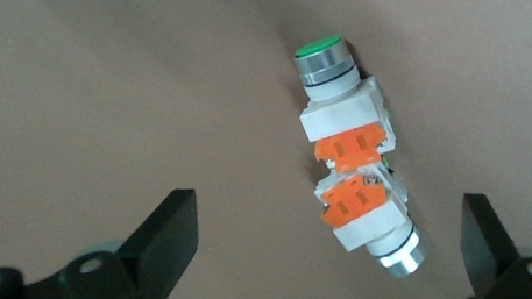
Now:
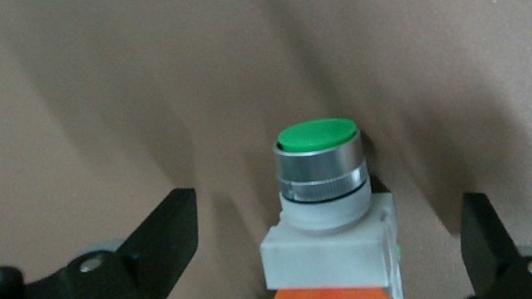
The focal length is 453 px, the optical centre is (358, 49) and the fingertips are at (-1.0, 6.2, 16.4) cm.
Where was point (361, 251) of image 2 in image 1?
[358, 103]
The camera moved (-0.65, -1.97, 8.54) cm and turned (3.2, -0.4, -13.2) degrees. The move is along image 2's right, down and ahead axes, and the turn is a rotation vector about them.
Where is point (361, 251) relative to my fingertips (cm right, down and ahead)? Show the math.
In image 1: (358, 103)
Lens distortion: small
Corrected for the turn = (358, 103) rotated by (-3.2, 0.4, 13.2) degrees = (346, 128)
Disparity in y = 128 - 251 = -123 px
Pixels from centre = 128 - 49 = 79 px
Depth = (focal length * move down - pixels from centre * move ahead) / disparity = (453 * (-1.97) - 79 * 8.54) / (-123) = (-892.41 - 674.66) / (-123) = -1567.07 / (-123) = 12.7 cm
Right of the camera = (x - centre x) * depth / focal length = (361 - 358) * 12.7 / 453 = 0.1 cm
Down from the camera = (y - centre y) * depth / focal length = (251 - 49) * 12.7 / 453 = 5.7 cm
From the fingertips = (right, down, depth) - fingertips = (0.1, 5.7, 12.7) - (-1.0, 6.2, 16.4) = (1.1, -0.5, -3.7) cm
Would closing now pinch that exact spot? maybe
